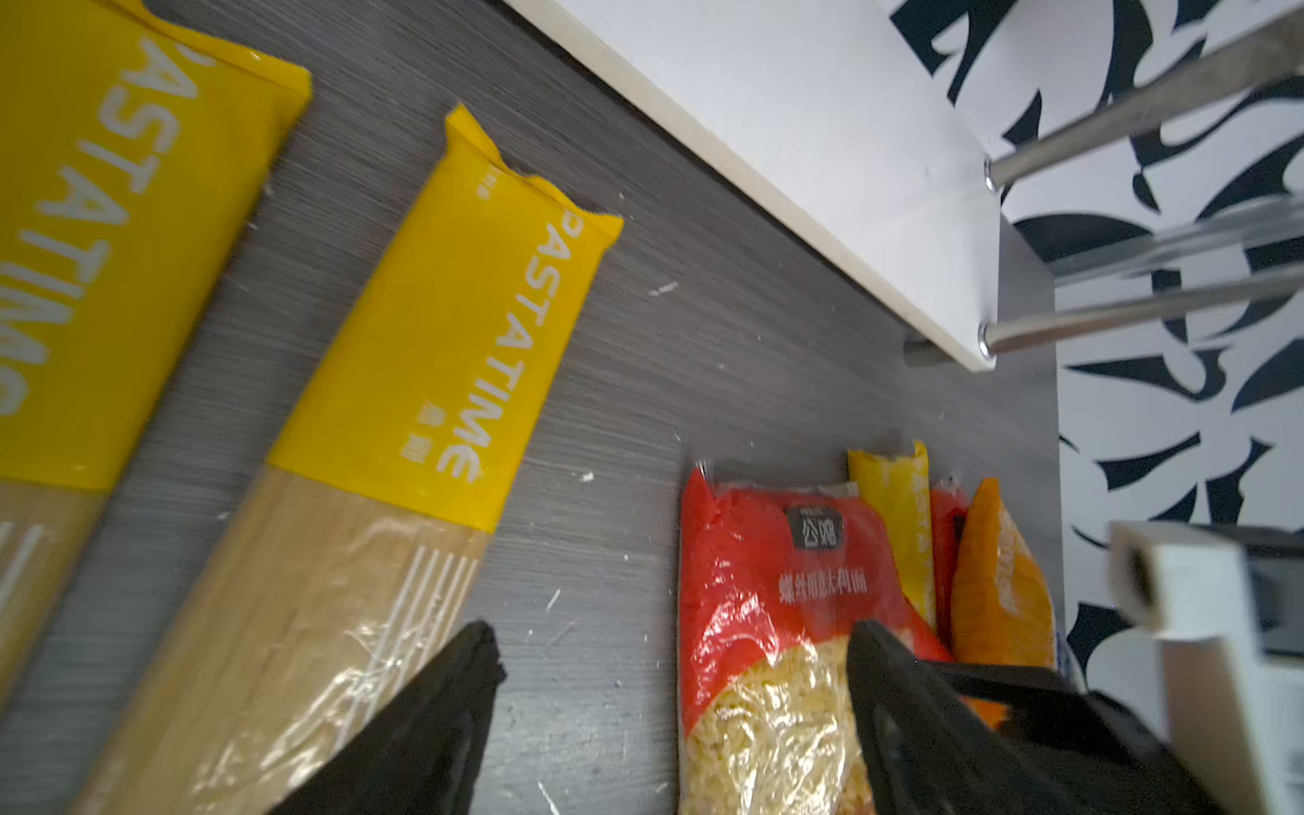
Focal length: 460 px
* **the yellow PASTATIME pack at [418, 409] real-world length:** 0.146 m
